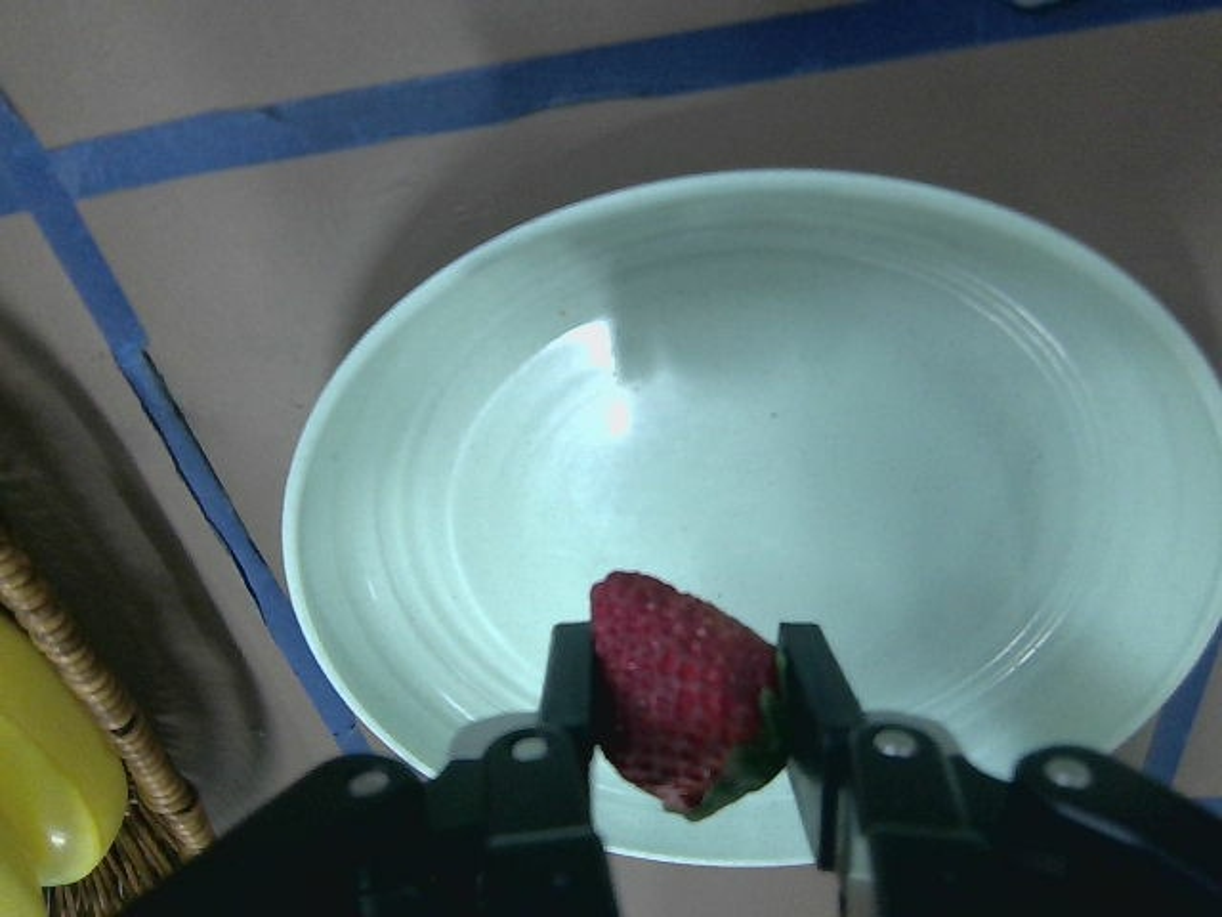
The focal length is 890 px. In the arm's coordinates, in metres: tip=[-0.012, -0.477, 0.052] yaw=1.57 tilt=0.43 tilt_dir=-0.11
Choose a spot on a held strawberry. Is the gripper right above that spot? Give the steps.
Held strawberry: pixel (673, 711)
Spot straight below the gripper: (689, 672)
Gap right in the picture ≈ -0.003 m
Gap up in the picture ≈ 0.015 m, ignoring height (the point only appears below the landing spot because of the viewpoint)
Picture right, in the arm's axes = (cos(yaw), sin(yaw)) = (cos(1.57), sin(1.57)) = (0.001, 1.000)
Picture up, in the arm's axes = (-sin(yaw), cos(yaw)) = (-1.000, 0.001)
Move = gap right · picture right + gap up · picture up = -0.003 · (0.001, 1.000) + 0.015 · (-1.000, 0.001) = (-0.015, -0.003) m
Target = tip + move = (-0.012, -0.477) + (-0.015, -0.003) = (-0.027, -0.480) m
Distance to move = √((-0.015)² + (-0.003)²) = 0.015 m
Lined up (within 0.02 m)? 0.015 < 0.02, so yes
